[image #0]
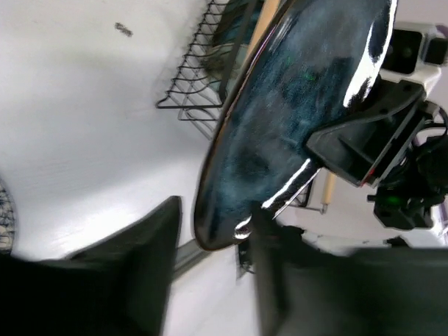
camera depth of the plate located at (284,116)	18.6 centimetres
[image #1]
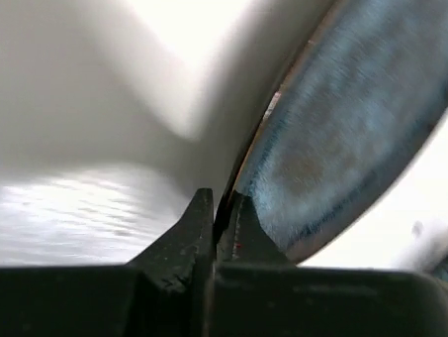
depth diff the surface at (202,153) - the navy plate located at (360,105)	-3.1 centimetres
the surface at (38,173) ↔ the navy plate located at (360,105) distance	14.1 centimetres
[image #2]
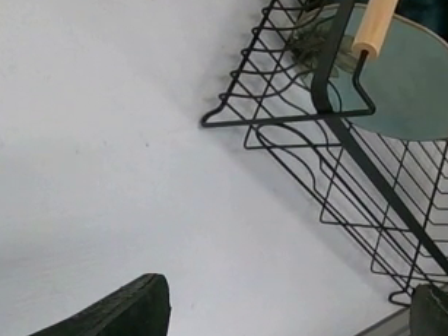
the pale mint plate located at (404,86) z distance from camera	53.9 centimetres
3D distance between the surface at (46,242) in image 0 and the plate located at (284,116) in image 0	33.6 centimetres
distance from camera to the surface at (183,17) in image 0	53.2 centimetres
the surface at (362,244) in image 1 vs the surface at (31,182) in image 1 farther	the surface at (362,244) in image 1
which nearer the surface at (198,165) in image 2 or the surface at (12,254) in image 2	the surface at (12,254) in image 2
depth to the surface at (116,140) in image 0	43.0 centimetres
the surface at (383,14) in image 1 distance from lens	15.3 centimetres
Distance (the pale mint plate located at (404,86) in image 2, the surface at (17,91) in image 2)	33.4 centimetres
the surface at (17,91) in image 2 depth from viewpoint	42.5 centimetres
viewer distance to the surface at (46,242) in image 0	35.7 centimetres
